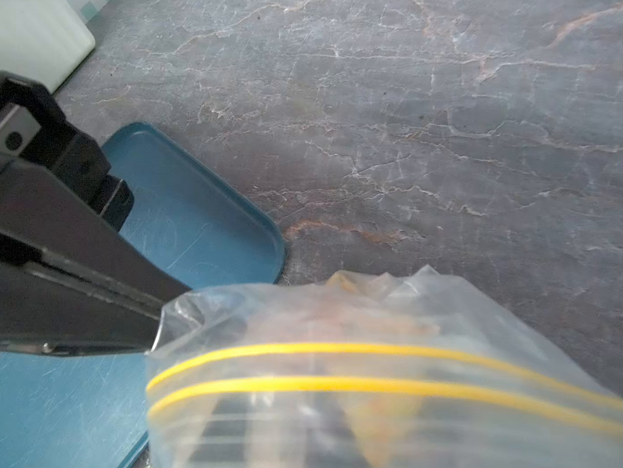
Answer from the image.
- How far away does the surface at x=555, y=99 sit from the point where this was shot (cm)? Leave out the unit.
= 24.7
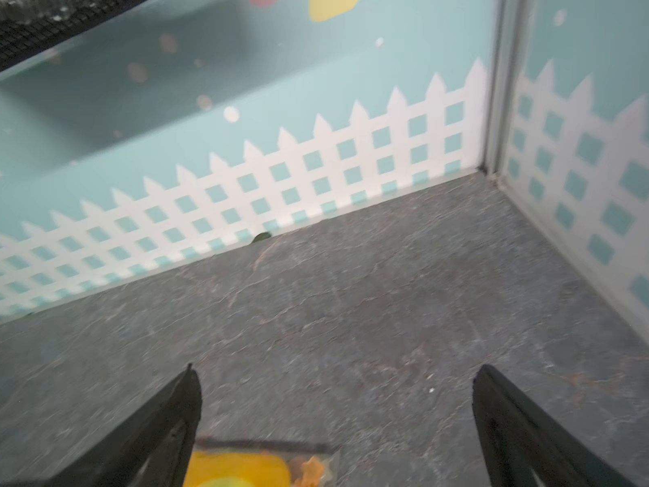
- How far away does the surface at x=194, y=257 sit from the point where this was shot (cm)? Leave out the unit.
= 59.0
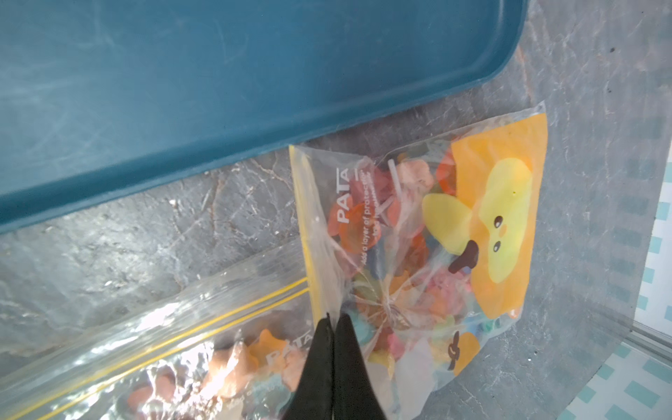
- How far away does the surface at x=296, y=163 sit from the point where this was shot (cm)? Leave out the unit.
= 11.2
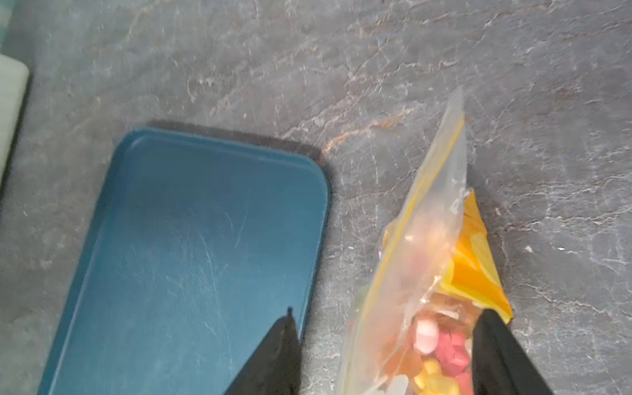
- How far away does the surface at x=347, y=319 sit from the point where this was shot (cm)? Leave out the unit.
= 30.7
